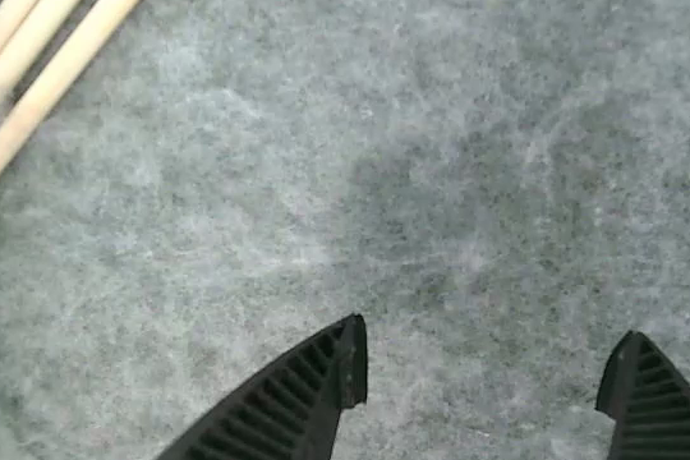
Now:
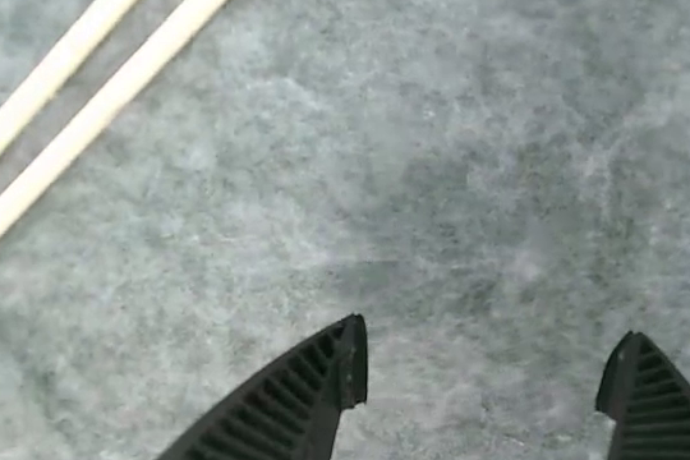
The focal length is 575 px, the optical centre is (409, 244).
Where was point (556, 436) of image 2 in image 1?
[520, 425]
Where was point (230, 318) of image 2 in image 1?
[189, 331]
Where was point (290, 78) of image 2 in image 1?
[229, 89]
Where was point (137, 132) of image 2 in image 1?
[81, 151]
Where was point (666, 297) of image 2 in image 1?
[618, 277]
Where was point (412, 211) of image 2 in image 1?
[360, 211]
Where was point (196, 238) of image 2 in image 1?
[150, 253]
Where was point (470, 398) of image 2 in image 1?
[432, 392]
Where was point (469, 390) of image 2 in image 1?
[430, 385]
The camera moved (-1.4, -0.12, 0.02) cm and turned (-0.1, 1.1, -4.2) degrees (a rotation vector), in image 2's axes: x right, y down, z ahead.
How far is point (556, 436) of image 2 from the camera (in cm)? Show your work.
Same point in image 1: (520, 425)
Lens distortion: small
Without the rotation = (520, 425) rotated by (0.1, -1.1, 4.2) degrees = (495, 431)
Disparity in x = 495 - 556 = -61 px
Pixels from centre = 495 - 409 = 86 px
Depth = (focal length * move right - pixels from centre * move ahead) / disparity = (575 * (-1.4) - 86 * 0.02) / (-61) = (-805 - 1.72) / (-61) = -806.72 / (-61) = 13.2 cm
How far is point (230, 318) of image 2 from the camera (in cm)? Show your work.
Same point in image 1: (189, 331)
Lens distortion: small
Without the rotation = (189, 331) rotated by (0.1, -1.1, 4.2) degrees = (171, 314)
Disparity in x = 171 - 230 = -59 px
Pixels from centre = 171 - 409 = -238 px
Depth = (focal length * move right - pixels from centre * move ahead) / disparity = (575 * (-1.4) - (-238) * 0.02) / (-59) = (-805 - (-4.76)) / (-59) = -800.24 / (-59) = 13.6 cm
